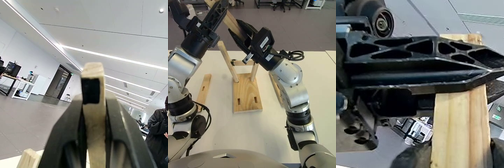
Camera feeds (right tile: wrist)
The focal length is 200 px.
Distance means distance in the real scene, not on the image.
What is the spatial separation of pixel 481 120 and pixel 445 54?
0.041m

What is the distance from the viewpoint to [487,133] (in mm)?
91

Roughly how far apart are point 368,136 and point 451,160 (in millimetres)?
56

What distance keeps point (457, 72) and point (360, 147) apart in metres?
0.074

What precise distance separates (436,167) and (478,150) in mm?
21

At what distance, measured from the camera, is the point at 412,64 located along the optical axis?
0.109 meters

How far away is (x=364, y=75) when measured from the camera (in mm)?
110

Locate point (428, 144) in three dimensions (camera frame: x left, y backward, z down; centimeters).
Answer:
(-0.3, -9.2, 2.8)

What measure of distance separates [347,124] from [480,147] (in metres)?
0.066

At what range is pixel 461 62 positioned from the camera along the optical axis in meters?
0.108

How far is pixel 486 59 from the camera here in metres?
0.118

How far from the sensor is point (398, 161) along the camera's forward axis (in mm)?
75

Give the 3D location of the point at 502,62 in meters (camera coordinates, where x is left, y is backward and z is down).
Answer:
(-0.048, -0.115, -0.013)

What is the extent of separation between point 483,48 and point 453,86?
31mm

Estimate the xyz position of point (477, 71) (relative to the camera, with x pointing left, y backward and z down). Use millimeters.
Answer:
(-30, -106, -7)

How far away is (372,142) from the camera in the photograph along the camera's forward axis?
0.417 ft

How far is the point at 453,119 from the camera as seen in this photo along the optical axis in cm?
9.8

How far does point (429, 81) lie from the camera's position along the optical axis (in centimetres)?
10.8
